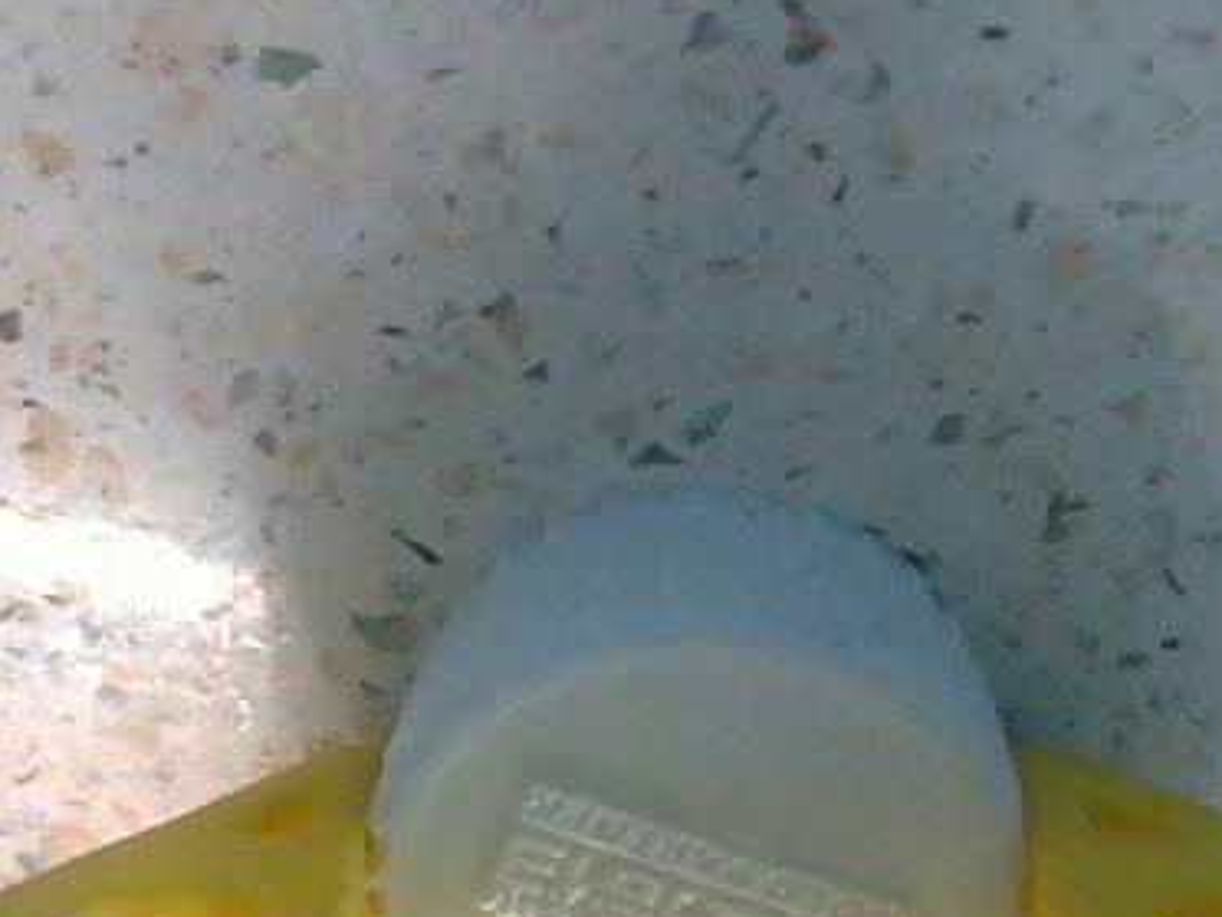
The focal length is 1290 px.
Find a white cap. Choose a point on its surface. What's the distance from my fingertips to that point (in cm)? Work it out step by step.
Where the fingertips would meet: at (703, 823), depth ≈ 9.3 cm
White cap: at (698, 806), depth ≈ 7.5 cm
Ahead = object depth - fingertip depth = 7.5 - 9.3 = -1.8 cm
Right of the fingertips ≈ -0.1 cm
Down from the fingertips ≈ -0.7 cm
Distance = sqrt(ahead^2 + right^2 + down^2) = sqrt((-1.8)^2 + (-0.1)^2 + (-0.7)^2) = 1.9 cm
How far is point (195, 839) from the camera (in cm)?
7.6
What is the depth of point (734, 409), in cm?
8.3
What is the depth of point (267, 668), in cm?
9.1
